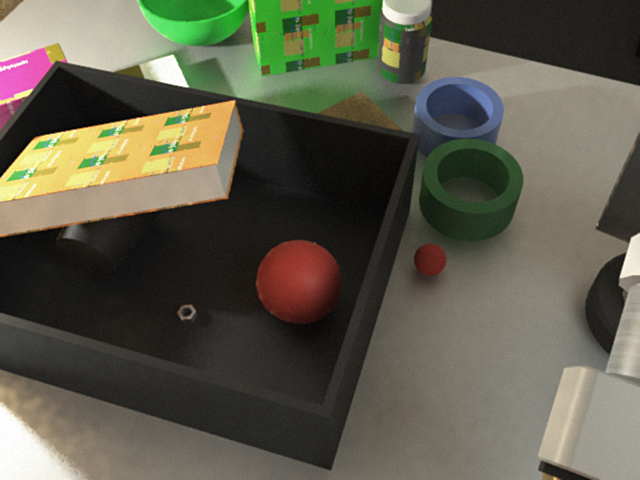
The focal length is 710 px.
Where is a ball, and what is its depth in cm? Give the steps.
Location: (430, 259)
Edges: (414, 259), (446, 259)
Size in the image = 446 - 414 = 32 px
Actual size ≈ 3.2 cm
Depth = focal length * actual size / size in the image = 710 * 3.2 / 32 = 71.0 cm
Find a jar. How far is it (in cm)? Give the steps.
Location: (404, 39)
Edges: (379, 40), (428, 42)
Size in the image = sqrt((428 - 379)^2 + (42 - 40)^2) = 49 px
Actual size ≈ 5.9 cm
Depth = focal length * actual size / size in the image = 710 * 5.9 / 49 = 85.5 cm
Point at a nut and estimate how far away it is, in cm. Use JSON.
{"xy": [185, 310], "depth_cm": 70.6}
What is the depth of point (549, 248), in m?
0.748
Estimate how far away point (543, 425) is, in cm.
63.5
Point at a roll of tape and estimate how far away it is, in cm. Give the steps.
Location: (456, 102)
Edges: (413, 122), (502, 104)
Size in the image = sqrt((502 - 413)^2 + (122 - 104)^2) = 91 px
Actual size ≈ 10.4 cm
Depth = focal length * actual size / size in the image = 710 * 10.4 / 91 = 81.1 cm
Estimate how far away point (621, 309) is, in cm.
66.3
